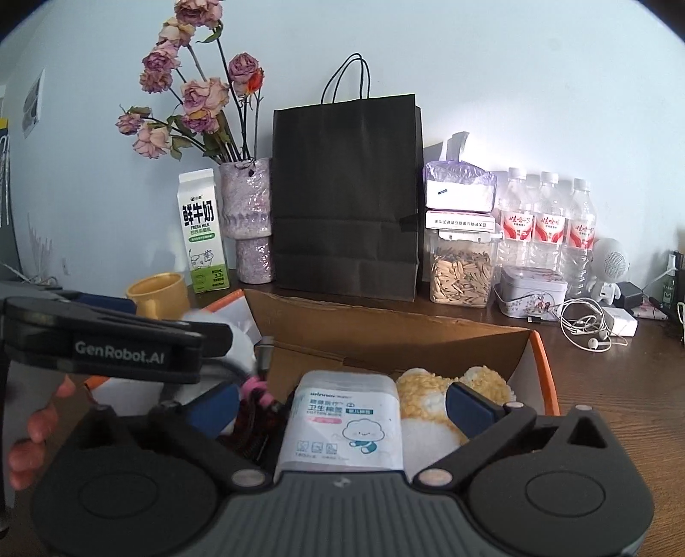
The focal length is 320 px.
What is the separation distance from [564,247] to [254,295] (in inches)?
19.83

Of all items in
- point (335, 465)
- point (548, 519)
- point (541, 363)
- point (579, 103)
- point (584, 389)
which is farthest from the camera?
point (579, 103)

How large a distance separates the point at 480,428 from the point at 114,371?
13.7cm

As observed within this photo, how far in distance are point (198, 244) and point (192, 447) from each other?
556 millimetres

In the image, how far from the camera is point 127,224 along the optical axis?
2.780ft

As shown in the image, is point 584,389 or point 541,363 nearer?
point 541,363

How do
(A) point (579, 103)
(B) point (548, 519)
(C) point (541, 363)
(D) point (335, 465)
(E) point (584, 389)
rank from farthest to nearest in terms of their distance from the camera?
(A) point (579, 103) → (E) point (584, 389) → (C) point (541, 363) → (D) point (335, 465) → (B) point (548, 519)

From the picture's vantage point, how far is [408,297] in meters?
0.505

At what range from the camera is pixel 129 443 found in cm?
6.1

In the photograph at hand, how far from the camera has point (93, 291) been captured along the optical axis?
1.084 metres

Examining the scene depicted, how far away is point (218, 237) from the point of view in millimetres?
552

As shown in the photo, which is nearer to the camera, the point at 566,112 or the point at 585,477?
the point at 585,477

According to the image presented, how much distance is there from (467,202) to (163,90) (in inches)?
23.46

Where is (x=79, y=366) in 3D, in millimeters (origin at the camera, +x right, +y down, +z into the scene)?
(-98, 21, 87)

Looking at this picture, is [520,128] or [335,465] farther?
[520,128]

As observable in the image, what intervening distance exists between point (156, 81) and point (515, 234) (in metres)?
0.712

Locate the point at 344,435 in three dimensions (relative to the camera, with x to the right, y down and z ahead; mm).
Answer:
(1, 64, 153)

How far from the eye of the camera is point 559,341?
366 millimetres

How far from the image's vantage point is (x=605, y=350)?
0.329 m

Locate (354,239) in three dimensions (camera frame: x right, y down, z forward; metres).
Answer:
(0.019, -0.113, 0.508)

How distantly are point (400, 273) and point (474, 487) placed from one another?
1.507 feet

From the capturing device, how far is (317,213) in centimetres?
51.5

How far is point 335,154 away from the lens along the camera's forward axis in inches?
18.49
